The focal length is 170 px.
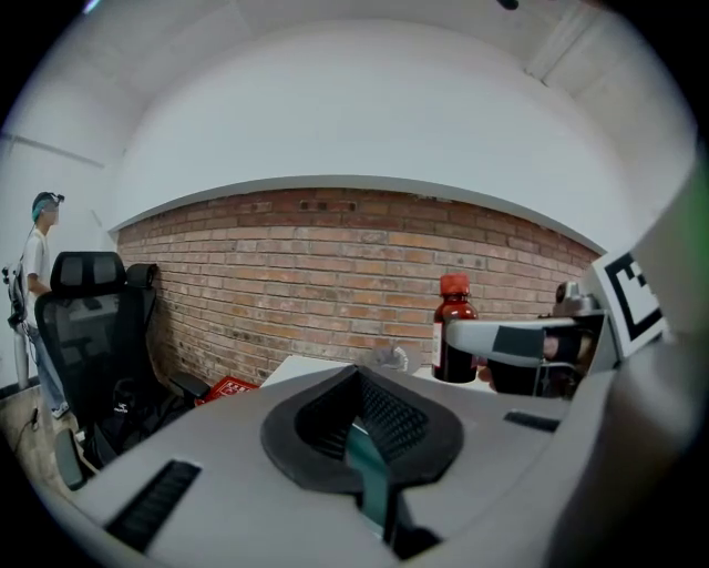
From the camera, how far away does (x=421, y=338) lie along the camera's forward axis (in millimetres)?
630

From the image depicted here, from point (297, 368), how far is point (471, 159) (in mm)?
989

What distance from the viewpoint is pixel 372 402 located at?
0.279ft

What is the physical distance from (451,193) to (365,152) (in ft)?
1.08

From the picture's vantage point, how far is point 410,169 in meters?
0.46

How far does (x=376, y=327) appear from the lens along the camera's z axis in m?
0.64

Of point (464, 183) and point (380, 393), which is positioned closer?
point (380, 393)

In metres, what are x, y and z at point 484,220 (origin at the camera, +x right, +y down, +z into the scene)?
(0.555, -0.273, 0.584)

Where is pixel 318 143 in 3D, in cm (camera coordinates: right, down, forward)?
(-12.4, -48.4, 47.1)

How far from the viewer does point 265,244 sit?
25.61 inches

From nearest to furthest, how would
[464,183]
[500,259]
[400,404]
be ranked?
1. [400,404]
2. [464,183]
3. [500,259]

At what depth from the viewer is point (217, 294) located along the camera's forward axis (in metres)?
0.68

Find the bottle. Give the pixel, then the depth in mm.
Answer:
(453, 308), 141 mm

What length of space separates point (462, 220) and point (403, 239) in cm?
26.9

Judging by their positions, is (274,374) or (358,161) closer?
(358,161)

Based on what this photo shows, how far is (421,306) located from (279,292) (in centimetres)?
57.4

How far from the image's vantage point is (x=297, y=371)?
0.56 meters

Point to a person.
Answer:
(39, 290)

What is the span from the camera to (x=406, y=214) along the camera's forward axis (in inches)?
23.88
